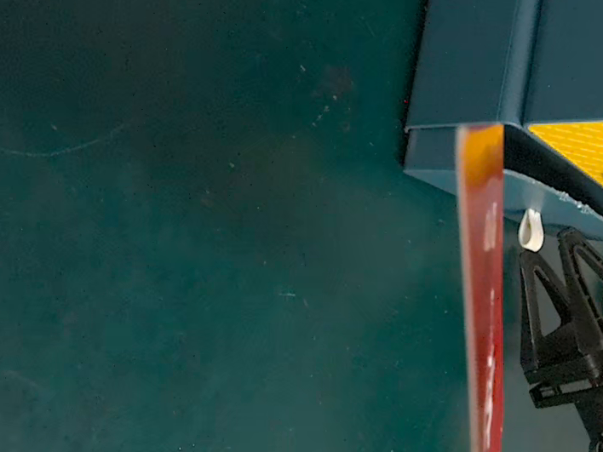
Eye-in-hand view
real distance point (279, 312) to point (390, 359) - 8 cm
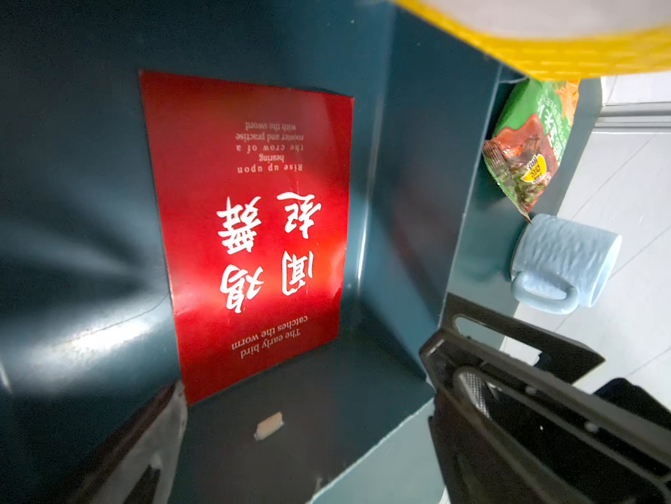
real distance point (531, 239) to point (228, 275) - 41 cm
